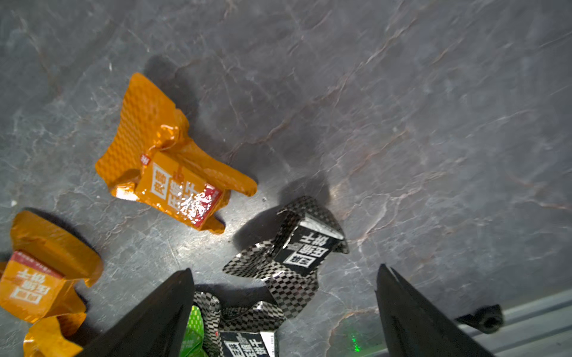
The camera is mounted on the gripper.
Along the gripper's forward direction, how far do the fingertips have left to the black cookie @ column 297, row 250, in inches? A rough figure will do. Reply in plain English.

The gripper's remaining advance to be level with the black cookie @ column 297, row 250 is 1 inch.

